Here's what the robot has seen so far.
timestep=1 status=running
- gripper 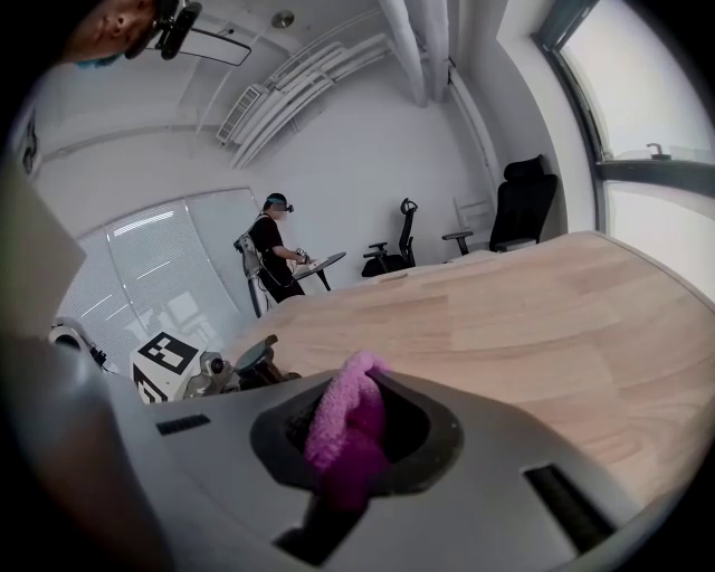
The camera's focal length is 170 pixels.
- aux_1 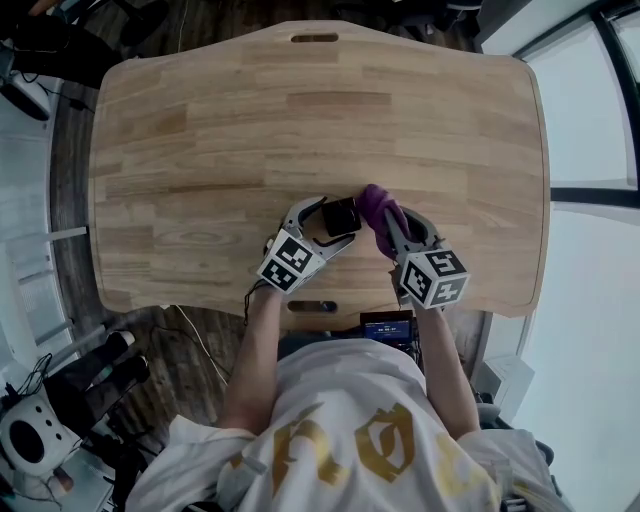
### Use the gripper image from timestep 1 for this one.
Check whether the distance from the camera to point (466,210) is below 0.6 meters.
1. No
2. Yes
1

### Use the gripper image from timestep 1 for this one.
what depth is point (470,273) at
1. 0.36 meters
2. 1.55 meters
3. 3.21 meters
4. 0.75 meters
1

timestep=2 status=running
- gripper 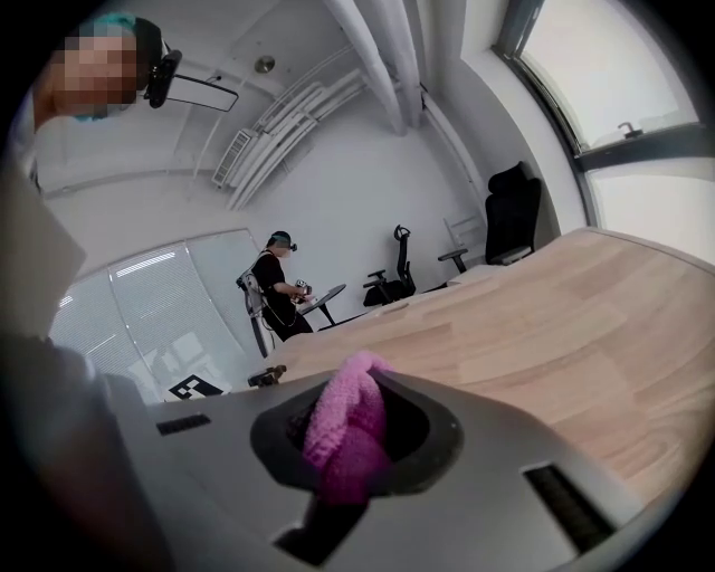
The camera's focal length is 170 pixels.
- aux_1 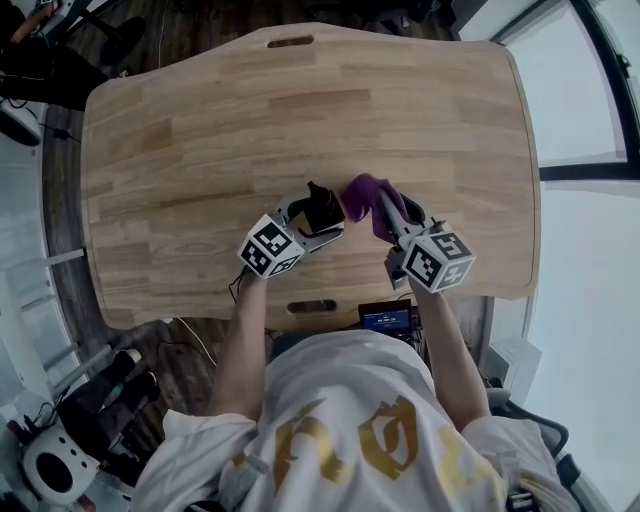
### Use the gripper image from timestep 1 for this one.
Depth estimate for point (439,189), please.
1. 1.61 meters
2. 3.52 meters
1

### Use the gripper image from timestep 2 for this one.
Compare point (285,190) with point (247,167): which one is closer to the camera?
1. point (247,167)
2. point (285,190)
1

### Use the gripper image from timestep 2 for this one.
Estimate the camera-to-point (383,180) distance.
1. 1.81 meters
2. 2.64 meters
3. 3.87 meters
1

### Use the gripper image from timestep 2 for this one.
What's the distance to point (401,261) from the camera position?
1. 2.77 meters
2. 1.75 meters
2

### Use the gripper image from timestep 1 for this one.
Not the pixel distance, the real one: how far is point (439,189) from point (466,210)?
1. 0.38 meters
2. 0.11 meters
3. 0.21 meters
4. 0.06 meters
1

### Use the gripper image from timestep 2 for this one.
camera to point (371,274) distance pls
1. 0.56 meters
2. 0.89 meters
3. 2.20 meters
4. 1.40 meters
3

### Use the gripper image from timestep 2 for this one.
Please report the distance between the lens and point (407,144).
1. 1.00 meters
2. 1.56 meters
2

